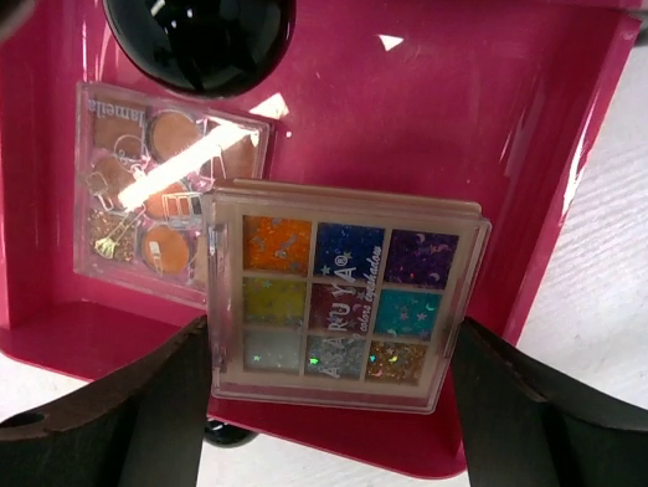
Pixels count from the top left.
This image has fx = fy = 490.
Determine whether the point at (489,27) is positioned farther from the camera than the point at (155,225). No.
Determine whether the point at (35,377) is positioned farther from the camera than the point at (428,276). Yes.
Determine whether the point at (88,100) is positioned farther from the camera than the point at (483,449). Yes.
Estimate the distance that separates the point at (88,100) and the point at (489,27). In cm, please. That's roughly 13.1 cm.
If I drew a straight line from the point at (483,449) to the point at (428,276), how long would it be? In cm, please. The distance is about 4.4 cm.
What distance separates the point at (572,75) from the camera? In cm, please. It's 13.3 cm away.
How distant is the point at (35,377) from the point at (155,225)? In cm, please. I'd say 10.9 cm.
